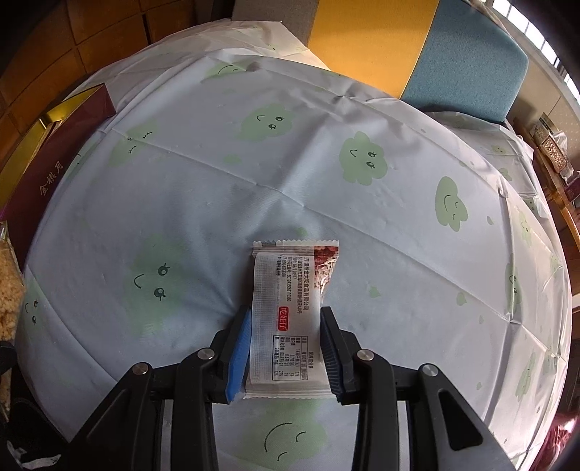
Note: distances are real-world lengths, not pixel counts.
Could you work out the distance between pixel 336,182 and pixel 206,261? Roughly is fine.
11 centimeters
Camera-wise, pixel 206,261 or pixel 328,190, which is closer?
pixel 206,261
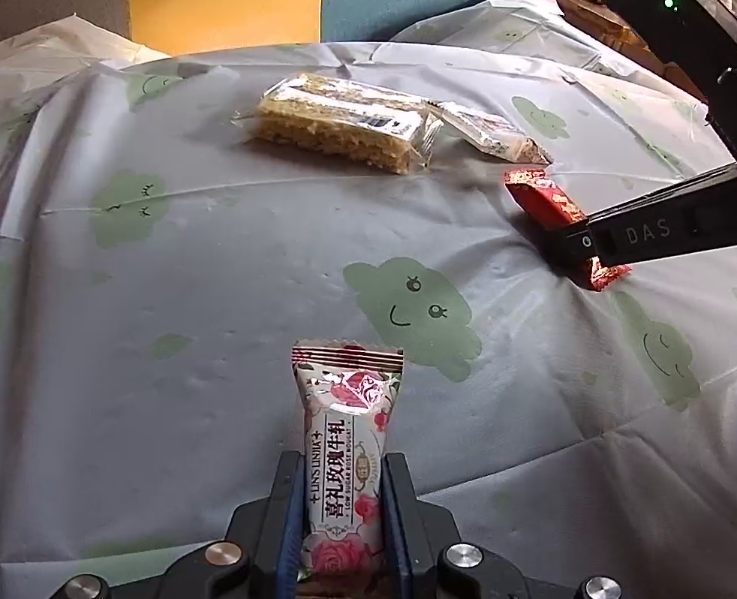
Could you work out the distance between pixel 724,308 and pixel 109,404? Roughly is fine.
32 centimeters
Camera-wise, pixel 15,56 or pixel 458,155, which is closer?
pixel 458,155
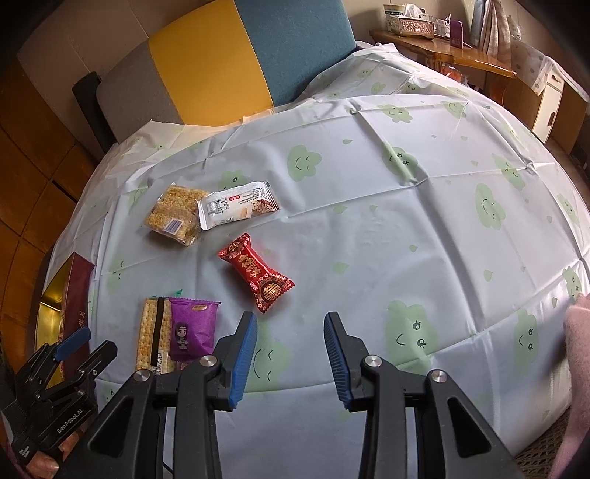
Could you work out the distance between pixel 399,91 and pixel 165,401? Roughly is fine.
62 centimeters
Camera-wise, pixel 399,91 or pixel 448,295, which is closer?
pixel 448,295
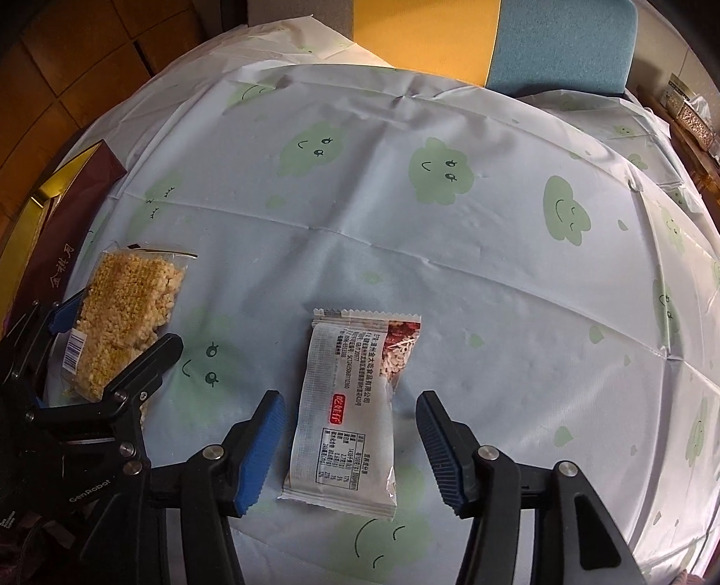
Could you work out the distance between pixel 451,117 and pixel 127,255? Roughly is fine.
27 centimeters
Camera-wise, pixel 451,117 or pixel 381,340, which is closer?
pixel 381,340
